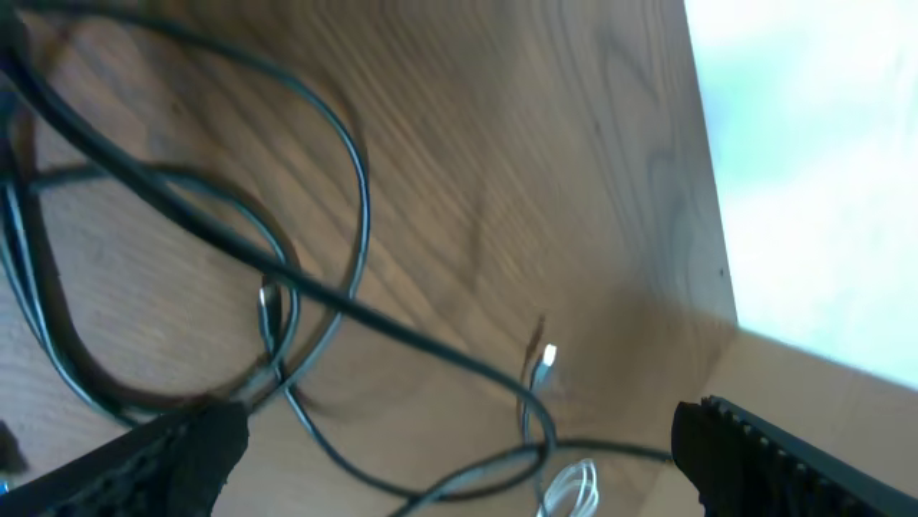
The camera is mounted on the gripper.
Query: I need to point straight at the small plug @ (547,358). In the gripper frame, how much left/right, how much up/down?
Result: 7.4 cm to the right, 18.4 cm down
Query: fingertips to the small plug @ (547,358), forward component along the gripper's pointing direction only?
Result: 25.7 cm
